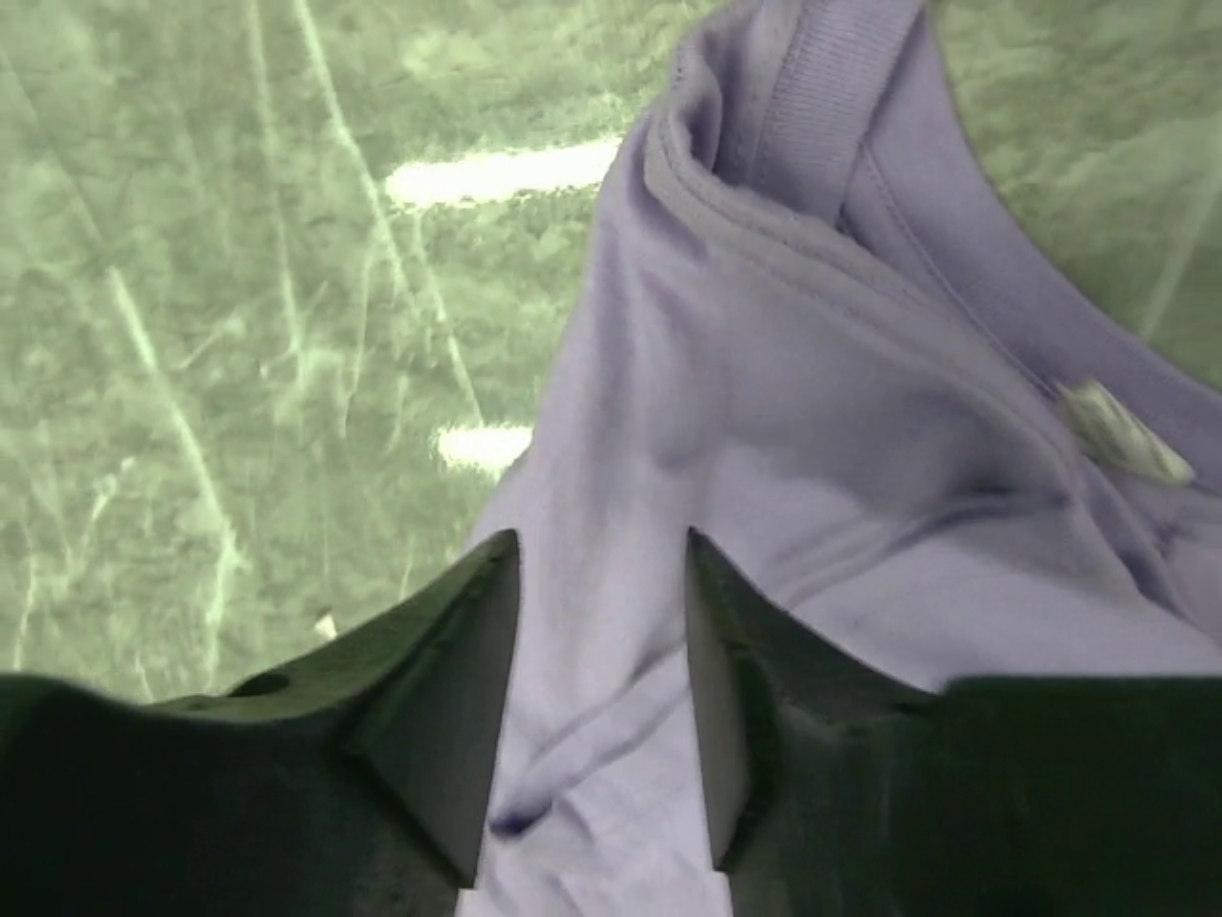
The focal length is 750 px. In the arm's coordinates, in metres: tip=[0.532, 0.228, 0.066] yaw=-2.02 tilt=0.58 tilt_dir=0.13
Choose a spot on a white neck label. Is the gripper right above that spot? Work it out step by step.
White neck label: at (1127, 436)
Spot straight below the gripper: (645, 489)
Error right in the image ≈ 0.097 m
Error up in the image ≈ 0.020 m
Image right, in the arm's axes = (cos(yaw), sin(yaw)) = (cos(-2.02), sin(-2.02)) = (-0.434, -0.901)
Image up, in the arm's axes = (-sin(yaw), cos(yaw)) = (0.901, -0.434)
Move = error right * image right + error up * image up = 0.097 * (-0.434, -0.901) + 0.020 * (0.901, -0.434) = (-0.024, -0.096) m
Target = tip + move = (0.532, 0.228) + (-0.024, -0.096) = (0.508, 0.132) m
Distance to move = sqrt((-0.024)^2 + (-0.096)^2) = 0.099 m
Lined up (within 0.02 m)? 0.099 >= 0.02, so no
